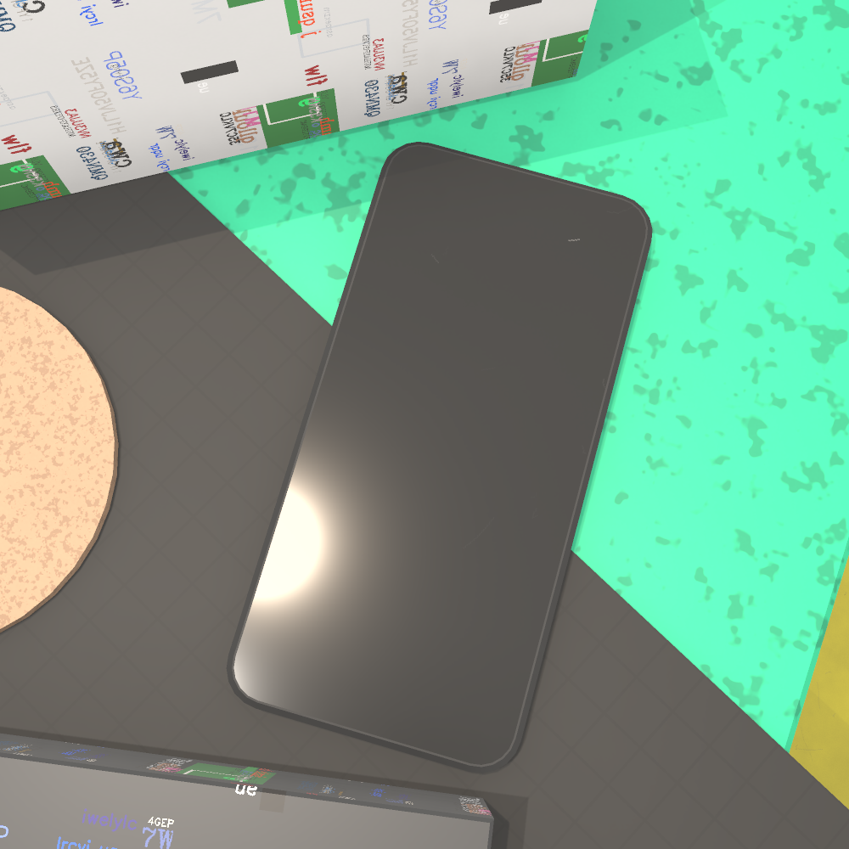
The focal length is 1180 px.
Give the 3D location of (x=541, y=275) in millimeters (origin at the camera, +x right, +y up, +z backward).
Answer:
(30, 38, -297)

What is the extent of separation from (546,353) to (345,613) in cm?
8.1

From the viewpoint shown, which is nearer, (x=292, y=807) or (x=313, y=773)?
(x=292, y=807)

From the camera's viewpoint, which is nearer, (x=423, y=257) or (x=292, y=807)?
(x=292, y=807)

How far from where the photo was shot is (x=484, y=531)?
11.18 inches

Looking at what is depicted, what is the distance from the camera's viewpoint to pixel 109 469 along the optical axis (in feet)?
0.953

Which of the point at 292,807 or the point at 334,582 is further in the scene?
the point at 334,582

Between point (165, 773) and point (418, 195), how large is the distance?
0.499 ft

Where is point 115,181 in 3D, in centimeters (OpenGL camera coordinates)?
(-8.1, 6.4, -30.8)

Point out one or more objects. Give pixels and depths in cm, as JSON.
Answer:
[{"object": "phone", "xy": [443, 459], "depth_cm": 28.8}]

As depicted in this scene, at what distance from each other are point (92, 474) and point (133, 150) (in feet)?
0.267

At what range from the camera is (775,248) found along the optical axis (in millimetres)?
311

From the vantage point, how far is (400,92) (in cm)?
30.0

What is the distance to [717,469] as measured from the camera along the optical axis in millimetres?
299

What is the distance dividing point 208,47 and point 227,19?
0.011 meters

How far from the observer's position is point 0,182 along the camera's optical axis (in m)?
0.293

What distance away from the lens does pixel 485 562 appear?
28.3 centimetres

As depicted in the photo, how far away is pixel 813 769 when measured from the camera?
3.640 feet
